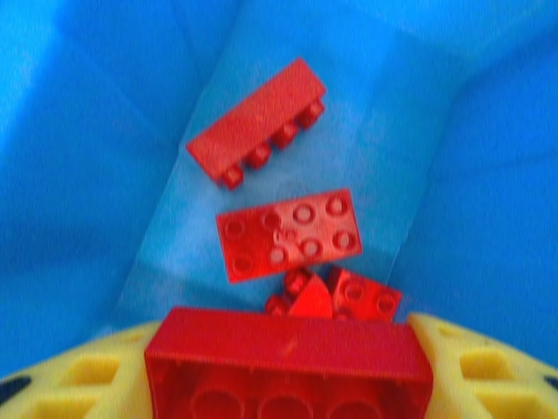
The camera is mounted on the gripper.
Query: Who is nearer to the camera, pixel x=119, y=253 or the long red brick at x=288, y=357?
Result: long red brick at x=288, y=357
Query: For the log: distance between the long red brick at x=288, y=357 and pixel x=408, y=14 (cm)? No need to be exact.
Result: 18
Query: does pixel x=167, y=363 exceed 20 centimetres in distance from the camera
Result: No
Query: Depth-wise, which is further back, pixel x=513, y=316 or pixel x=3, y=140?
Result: pixel x=513, y=316
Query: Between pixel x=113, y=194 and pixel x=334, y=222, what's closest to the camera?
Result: pixel x=113, y=194
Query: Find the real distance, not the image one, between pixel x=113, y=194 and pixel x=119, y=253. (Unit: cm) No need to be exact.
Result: 4
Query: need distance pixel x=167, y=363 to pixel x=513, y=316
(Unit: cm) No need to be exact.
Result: 10
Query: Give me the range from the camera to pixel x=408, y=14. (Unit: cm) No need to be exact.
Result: 18
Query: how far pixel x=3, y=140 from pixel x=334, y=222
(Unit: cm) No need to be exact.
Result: 12
